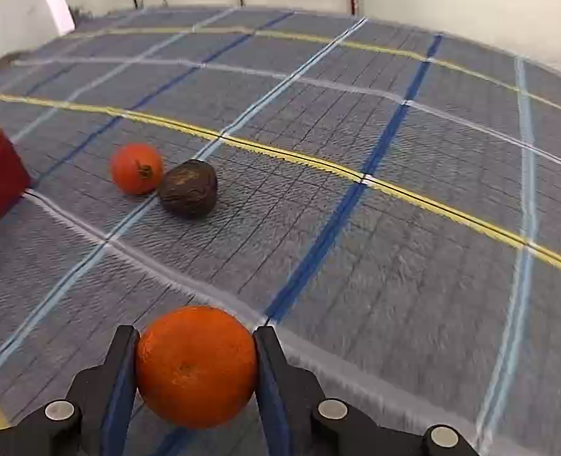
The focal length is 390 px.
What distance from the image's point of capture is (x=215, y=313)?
4.38 inches

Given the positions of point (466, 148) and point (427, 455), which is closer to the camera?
point (427, 455)

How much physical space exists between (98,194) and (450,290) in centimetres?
21.3

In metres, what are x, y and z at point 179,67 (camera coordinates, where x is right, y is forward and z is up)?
(-0.099, 0.368, 0.169)

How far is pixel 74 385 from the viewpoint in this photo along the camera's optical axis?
0.260 ft

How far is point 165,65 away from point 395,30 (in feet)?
0.925

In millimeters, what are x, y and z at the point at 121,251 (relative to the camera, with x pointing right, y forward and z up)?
(-84, 192, -12)

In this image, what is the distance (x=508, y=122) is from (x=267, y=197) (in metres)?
0.218

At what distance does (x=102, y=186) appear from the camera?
23.4cm

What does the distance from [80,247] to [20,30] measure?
1.831 meters

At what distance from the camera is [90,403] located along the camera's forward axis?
7.3 cm

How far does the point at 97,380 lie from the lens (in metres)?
0.082

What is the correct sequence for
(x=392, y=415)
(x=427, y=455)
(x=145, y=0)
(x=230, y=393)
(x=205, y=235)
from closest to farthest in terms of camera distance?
(x=427, y=455)
(x=230, y=393)
(x=392, y=415)
(x=205, y=235)
(x=145, y=0)

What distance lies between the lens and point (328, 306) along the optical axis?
0.544 ft

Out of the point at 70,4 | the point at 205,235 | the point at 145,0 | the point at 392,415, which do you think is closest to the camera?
the point at 392,415

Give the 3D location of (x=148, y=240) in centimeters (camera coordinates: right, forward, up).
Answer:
(-7.0, 19.7, -0.6)

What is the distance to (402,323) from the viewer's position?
0.158m

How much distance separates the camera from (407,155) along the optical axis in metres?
0.238

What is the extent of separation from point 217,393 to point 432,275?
0.394ft

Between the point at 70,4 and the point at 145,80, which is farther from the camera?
the point at 70,4

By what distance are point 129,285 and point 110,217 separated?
0.057 metres

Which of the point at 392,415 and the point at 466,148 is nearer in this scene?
the point at 392,415

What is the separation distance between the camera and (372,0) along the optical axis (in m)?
0.711
